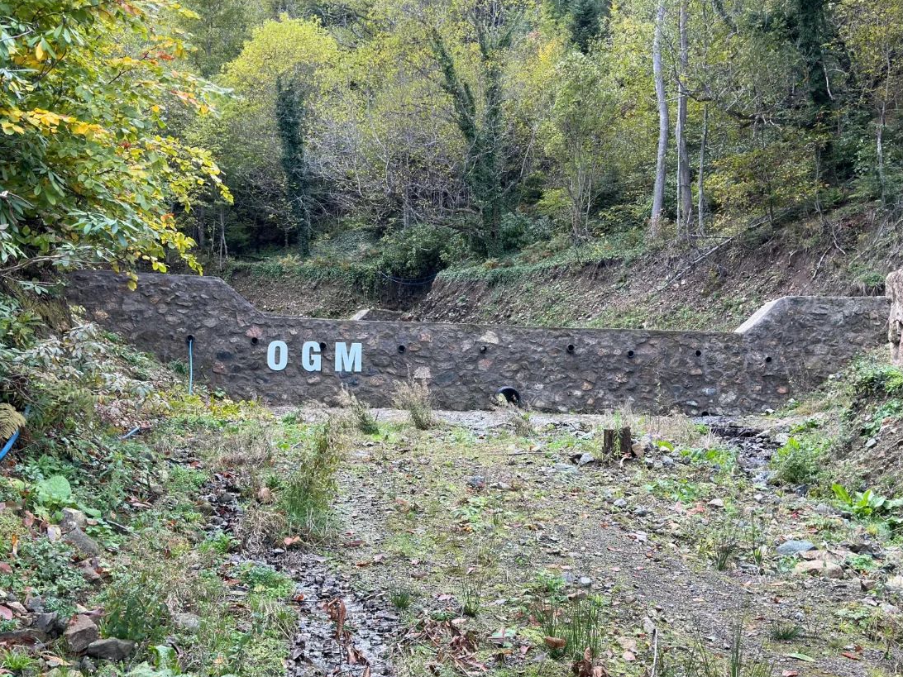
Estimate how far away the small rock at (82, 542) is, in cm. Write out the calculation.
Edges: (69, 531), (96, 556)
True size ≈ 18.3 cm
Size in pixels = √((96 − 69)² + (556 − 531)²) = 37 px
Focal length ≈ 780 px
Depth = focal length × true size ÷ size in pixels = 780 × 18.3 ÷ 37 = 385.8 cm
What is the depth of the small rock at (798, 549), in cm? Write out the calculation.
Edges: (776, 548), (814, 547)
True size ≈ 25.1 cm
Size in pixels = √((814 − 776)² + (548 − 547)²) = 38 px
Depth = focal length × true size ÷ size in pixels = 780 × 25.1 ÷ 38 = 515.2 cm
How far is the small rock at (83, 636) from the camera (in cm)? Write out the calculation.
Edges: (67, 645), (93, 619)
True size ≈ 14.3 cm
Size in pixels = √((93 − 67)² + (645 − 619)²) = 37 px
Depth = focal length × true size ÷ size in pixels = 780 × 14.3 ÷ 37 = 301.5 cm
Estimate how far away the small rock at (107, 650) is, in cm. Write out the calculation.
Edges: (87, 645), (133, 652)
True size ≈ 18.0 cm
Size in pixels = √((133 − 87)² + (652 − 645)²) = 47 px
Depth = focal length × true size ÷ size in pixels = 780 × 18.0 ÷ 47 = 298.7 cm
